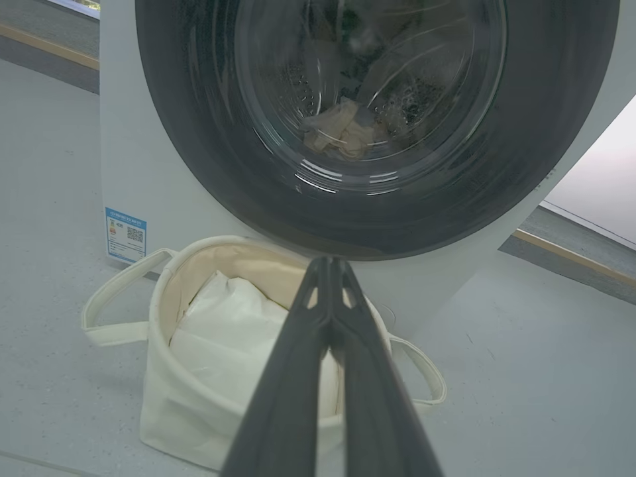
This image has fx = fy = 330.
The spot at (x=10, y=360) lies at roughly 51.0 centimetres from the camera.
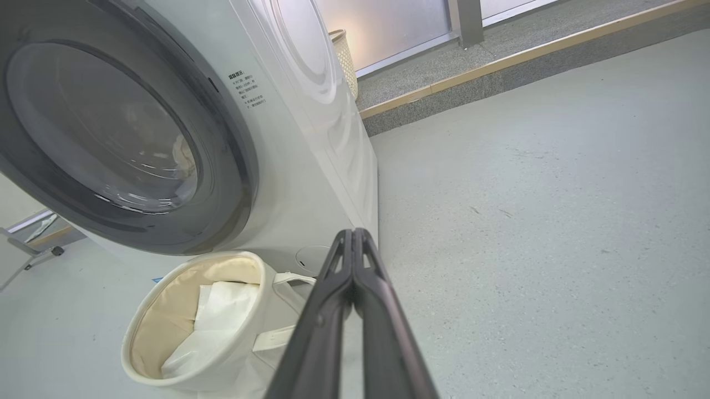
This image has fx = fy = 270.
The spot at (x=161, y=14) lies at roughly 32.1 centimetres from the camera.
